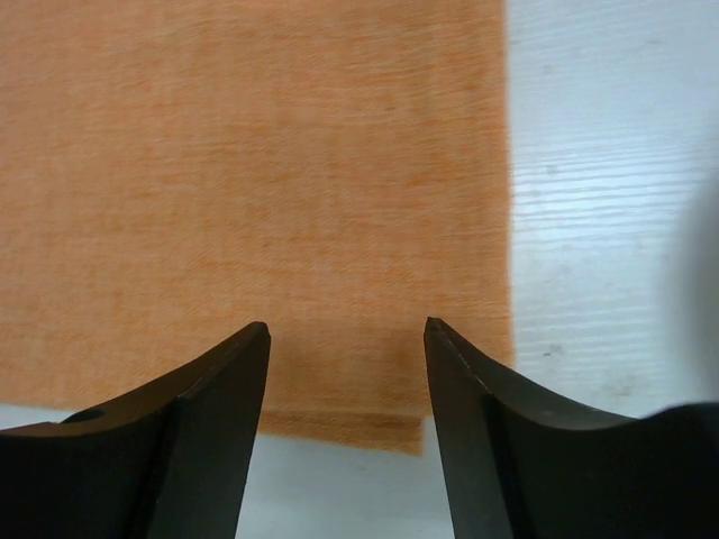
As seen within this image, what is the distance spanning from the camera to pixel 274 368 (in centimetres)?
19.9

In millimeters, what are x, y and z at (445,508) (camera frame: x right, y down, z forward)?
(36, 102, 190)

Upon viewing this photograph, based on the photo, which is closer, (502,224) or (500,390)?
(500,390)

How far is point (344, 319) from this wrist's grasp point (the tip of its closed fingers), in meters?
0.046

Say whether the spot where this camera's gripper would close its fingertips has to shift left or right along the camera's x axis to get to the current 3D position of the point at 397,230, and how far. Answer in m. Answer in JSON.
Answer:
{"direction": "right", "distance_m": 0.020}

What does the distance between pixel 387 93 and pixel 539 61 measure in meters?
0.066

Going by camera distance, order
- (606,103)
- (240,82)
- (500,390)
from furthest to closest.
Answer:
1. (240,82)
2. (606,103)
3. (500,390)

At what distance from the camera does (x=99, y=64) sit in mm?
223

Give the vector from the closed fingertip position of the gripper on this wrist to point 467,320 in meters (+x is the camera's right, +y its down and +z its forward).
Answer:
(0.049, 0.001, 0.034)

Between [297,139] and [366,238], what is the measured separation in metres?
0.056

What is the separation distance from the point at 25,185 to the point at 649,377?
1.021ft

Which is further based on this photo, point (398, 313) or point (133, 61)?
point (133, 61)

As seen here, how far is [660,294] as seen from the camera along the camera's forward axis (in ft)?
0.583

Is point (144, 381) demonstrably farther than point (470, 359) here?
Yes

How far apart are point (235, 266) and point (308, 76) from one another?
9.3 centimetres

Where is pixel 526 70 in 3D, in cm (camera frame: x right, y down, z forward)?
(7.0, -8.7, 18.9)

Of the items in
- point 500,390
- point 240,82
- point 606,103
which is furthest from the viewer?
point 240,82

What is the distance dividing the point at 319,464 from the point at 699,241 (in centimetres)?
18.5

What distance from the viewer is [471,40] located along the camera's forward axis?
18.6 centimetres

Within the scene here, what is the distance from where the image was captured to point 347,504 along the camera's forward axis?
198 millimetres

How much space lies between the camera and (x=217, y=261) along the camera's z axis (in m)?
0.207

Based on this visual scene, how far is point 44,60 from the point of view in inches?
9.04

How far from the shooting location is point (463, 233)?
18.5cm

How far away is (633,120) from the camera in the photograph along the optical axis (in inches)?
7.11

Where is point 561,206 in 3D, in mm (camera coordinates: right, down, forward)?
(84, -28, 185)

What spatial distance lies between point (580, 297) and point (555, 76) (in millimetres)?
94

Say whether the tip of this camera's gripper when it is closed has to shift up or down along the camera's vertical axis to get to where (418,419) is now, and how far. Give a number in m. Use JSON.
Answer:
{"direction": "down", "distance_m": 0.043}
